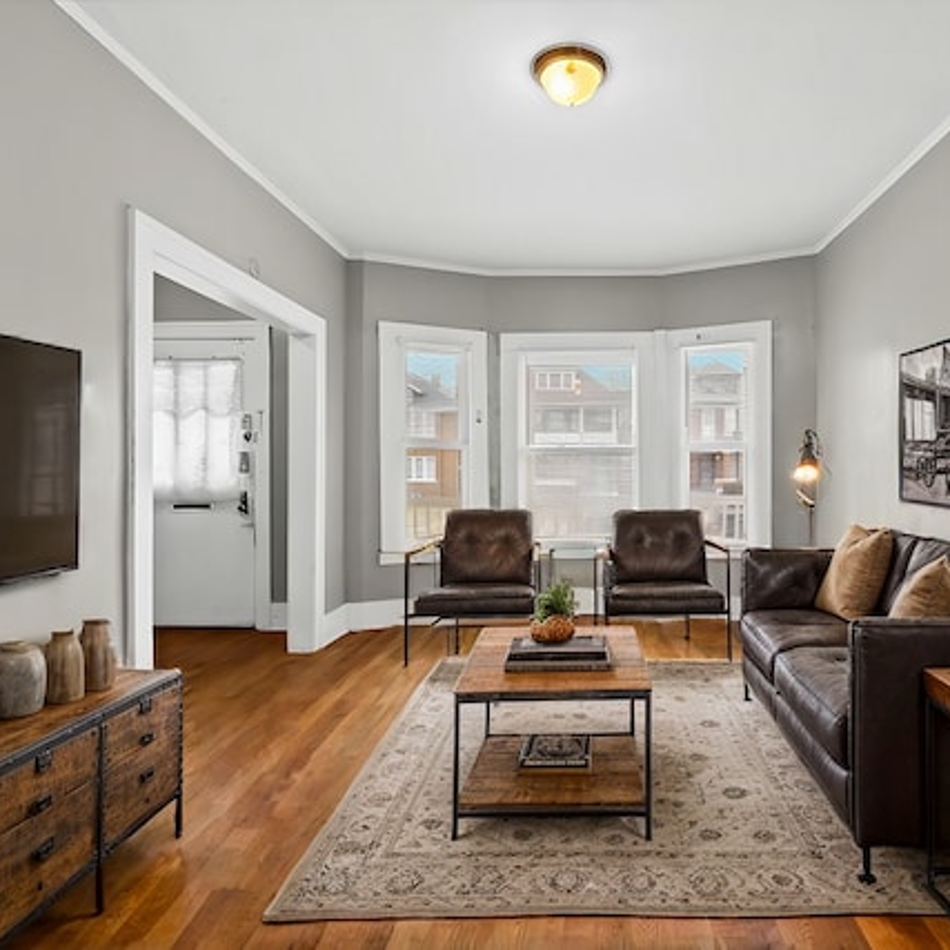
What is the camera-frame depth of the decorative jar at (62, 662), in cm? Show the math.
Edges: (64, 630), (66, 704)
True size across the view ≈ 21.4 cm
Size in the image = √((66 − 64)² + (704 − 630)²) = 74 px
Focal length ≈ 720 px
Distance = focal length × true size ÷ size in the image = 720 × 21.4 ÷ 74 = 208.2 cm
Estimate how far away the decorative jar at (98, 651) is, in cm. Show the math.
Edges: (94, 618), (103, 691)
True size across the view ≈ 22.6 cm
Size in the image = √((103 − 94)² + (691 − 618)²) = 74 px
Distance = focal length × true size ÷ size in the image = 720 × 22.6 ÷ 74 = 219.9 cm
